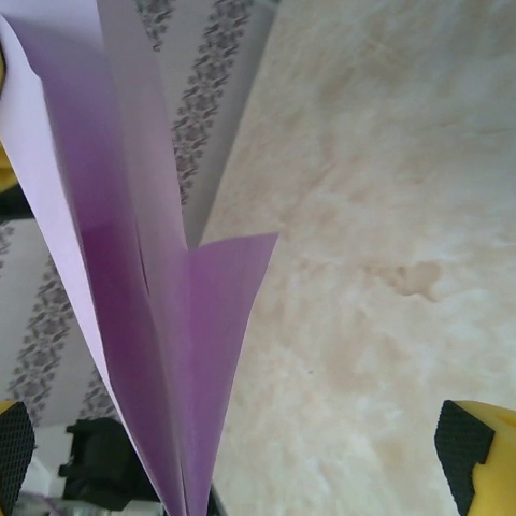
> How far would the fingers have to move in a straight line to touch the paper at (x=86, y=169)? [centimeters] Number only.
8.2
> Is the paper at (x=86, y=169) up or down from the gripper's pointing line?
up
